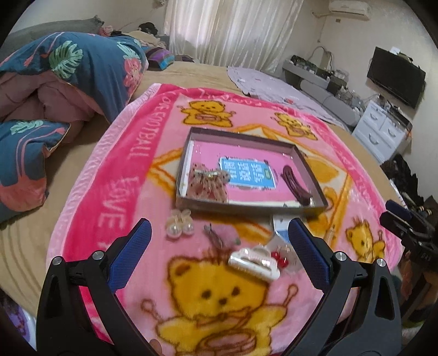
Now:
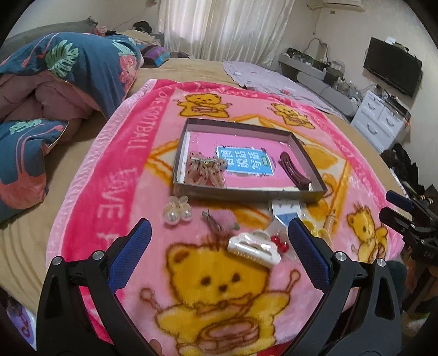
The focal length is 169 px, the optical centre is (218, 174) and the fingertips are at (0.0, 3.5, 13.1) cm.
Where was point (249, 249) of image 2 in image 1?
[250, 265]
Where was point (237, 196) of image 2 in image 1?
[239, 210]
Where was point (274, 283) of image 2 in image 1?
[272, 297]
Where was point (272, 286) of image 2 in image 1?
[270, 300]
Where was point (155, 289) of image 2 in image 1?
[157, 300]
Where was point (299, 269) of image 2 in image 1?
[297, 283]
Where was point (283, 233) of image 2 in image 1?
[283, 249]
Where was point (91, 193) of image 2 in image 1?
[92, 201]
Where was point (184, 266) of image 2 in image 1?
[186, 279]
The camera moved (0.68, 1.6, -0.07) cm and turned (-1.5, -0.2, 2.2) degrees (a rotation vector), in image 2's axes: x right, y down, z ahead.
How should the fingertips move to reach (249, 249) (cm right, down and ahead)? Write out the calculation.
Same point in image 1: (250, 265)
Lens distortion: too large to triangulate
Estimated depth ≈ 20.5 cm
Right of the camera ≈ 4.1 cm
Down from the camera ≈ 9.9 cm
From the fingertips = (right, down, depth) − fingertips = (4.1, 9.9, 20.5) − (0.0, 3.5, 13.1) = (4.1, 6.4, 7.4) cm
Between the fingers? no
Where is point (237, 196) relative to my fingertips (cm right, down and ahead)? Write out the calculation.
Same point in image 1: (239, 210)
Lens distortion: small
With the camera's turn undone = (239, 210) rotated by (1.5, 0.2, -2.2) degrees = (241, 205)
Shift in y = 205 − 196 = 9 px, too small to triangulate
Estimated depth ≈ 27.6 cm
Right of the camera = (x − centre x) × depth / focal length = (237 − 218) × 27.6 / 169 = 3.1 cm
Down from the camera = (y − centre y) × depth / focal length = (196 − 174) × 27.6 / 169 = 3.6 cm
From the fingertips = (right, down, depth) − fingertips = (3.1, 3.6, 27.6) − (0.0, 3.5, 13.1) = (3.1, 0.1, 14.5) cm
Between the fingers? no
